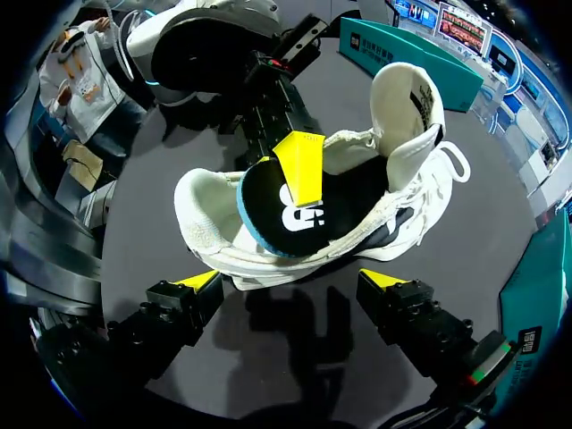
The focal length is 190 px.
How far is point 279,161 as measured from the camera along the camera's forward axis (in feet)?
0.346

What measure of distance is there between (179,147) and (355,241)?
0.316 m

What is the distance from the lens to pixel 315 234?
0.104m

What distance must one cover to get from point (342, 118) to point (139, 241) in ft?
1.208

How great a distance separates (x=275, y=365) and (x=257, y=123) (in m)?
0.214

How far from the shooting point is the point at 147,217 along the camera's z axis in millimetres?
218

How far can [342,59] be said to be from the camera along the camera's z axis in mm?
436

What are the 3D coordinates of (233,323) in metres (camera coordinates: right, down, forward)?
(-0.056, 0.119, 0.158)

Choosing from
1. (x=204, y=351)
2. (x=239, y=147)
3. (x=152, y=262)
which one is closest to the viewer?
(x=204, y=351)

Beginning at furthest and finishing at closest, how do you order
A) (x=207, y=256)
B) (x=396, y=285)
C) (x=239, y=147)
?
(x=239, y=147)
(x=207, y=256)
(x=396, y=285)

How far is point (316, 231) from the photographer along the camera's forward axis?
0.105 meters

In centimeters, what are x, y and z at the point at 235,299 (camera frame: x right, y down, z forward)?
(-5.5, 9.5, 17.0)

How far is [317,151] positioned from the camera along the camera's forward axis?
0.333 ft

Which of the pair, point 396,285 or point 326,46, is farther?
point 326,46

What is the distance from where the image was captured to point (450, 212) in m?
0.198

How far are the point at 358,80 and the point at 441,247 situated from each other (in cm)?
39.4

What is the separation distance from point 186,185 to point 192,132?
26.8 cm

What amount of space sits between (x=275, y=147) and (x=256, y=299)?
144 millimetres

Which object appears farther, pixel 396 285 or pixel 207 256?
pixel 207 256

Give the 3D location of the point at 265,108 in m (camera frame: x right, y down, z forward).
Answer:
(-0.016, -0.064, 0.113)

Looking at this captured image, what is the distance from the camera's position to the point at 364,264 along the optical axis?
18.0 centimetres

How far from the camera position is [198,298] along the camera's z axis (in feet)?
0.247
